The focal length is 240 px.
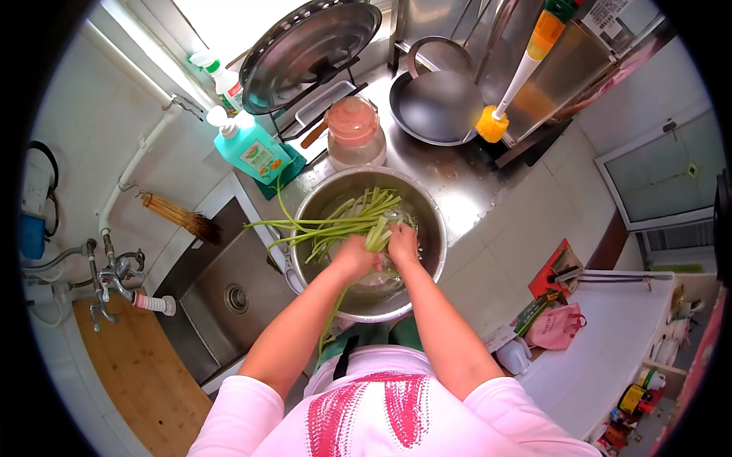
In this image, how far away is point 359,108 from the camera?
366 millimetres

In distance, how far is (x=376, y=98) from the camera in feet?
1.92

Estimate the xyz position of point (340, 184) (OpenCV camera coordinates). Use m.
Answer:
(-0.084, -0.101, 0.521)

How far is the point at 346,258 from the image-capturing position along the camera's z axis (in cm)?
36.4

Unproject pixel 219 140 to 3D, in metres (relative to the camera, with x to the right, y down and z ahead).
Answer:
(-0.288, -0.160, 0.333)

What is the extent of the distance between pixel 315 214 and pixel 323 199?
0.04 meters

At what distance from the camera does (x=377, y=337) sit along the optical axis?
59.0 cm

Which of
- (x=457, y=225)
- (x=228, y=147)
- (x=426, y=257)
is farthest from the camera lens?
(x=457, y=225)

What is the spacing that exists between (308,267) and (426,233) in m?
0.25

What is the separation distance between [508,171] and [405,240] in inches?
14.17

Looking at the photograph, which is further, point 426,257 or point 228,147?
point 426,257

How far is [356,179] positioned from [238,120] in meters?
0.29

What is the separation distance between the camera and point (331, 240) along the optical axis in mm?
497

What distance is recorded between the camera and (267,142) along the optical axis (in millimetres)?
409

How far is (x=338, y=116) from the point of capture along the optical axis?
37.0 cm

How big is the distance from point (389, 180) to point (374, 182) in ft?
0.11

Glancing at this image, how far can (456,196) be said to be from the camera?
1.740ft

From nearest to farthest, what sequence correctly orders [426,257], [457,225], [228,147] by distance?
[228,147], [426,257], [457,225]

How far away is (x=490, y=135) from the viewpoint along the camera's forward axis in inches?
14.59

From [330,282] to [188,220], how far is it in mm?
416

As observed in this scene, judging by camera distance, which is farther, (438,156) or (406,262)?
(438,156)

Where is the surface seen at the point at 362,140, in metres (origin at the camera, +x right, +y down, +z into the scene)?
(-0.026, -0.154, 0.385)
